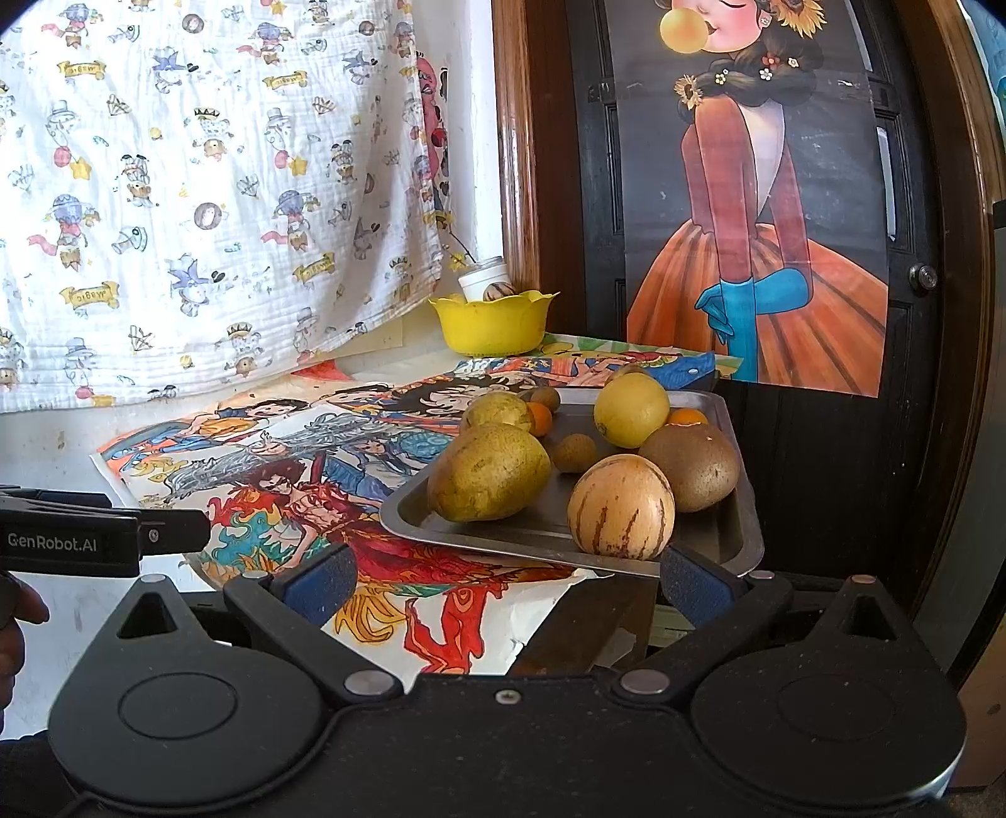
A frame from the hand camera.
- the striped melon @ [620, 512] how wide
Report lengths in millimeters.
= 49
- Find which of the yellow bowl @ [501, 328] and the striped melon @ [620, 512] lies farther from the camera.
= yellow bowl
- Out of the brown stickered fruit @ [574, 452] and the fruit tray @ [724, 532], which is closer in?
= fruit tray
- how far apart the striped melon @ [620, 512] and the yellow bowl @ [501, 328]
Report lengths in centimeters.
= 55.2
